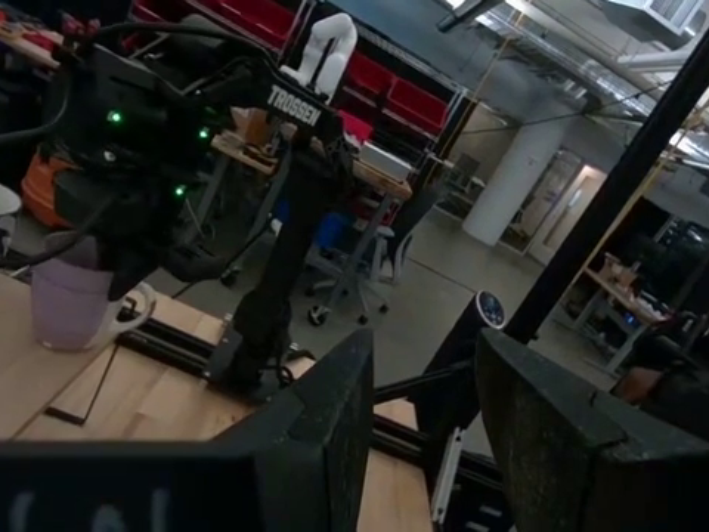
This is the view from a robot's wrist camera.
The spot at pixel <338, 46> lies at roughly 2.43 meters from the camera.
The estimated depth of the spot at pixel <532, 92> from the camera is 5.19 meters.
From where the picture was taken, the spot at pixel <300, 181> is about 0.65 meters away.
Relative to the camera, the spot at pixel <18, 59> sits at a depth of 2.61 meters.
